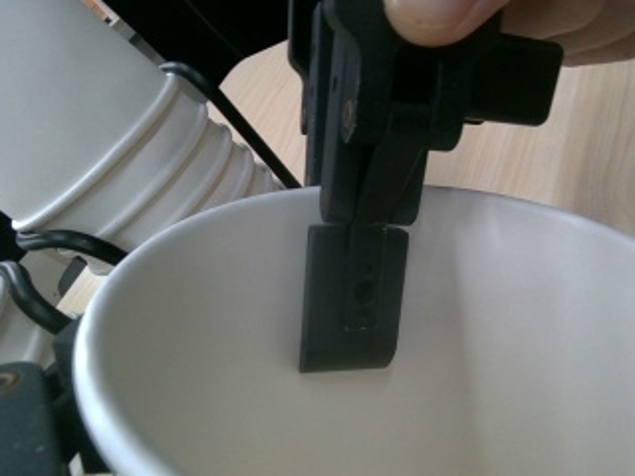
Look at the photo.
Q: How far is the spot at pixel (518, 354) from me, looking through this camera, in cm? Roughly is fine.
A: 9
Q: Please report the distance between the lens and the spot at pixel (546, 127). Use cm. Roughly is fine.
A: 22
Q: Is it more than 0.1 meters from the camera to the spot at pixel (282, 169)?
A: yes
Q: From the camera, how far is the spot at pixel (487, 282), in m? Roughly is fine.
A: 0.09
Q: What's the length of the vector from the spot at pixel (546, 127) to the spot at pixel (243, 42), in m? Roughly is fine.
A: 1.39
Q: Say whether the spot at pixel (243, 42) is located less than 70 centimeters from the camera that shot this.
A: no
